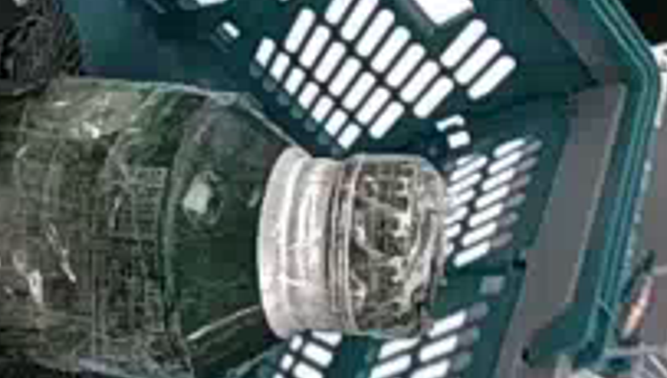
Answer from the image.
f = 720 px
[request] How far off is point (619, 284) from whoever took this picture? A rough figure will do.
[reply] 30 cm
[request] Does point (238, 87) lie farther from the camera than point (540, 264)? True or false?
[reply] true
[request] Say which is nearer to the lens: point (583, 320) or point (369, 60).
[reply] point (583, 320)
[request] Estimate the distance from the camera to point (576, 73). A rough figure will do.
[reply] 38 cm
[request] Give me the range from the camera to point (471, 110). A rough figure will do.
[reply] 44 cm
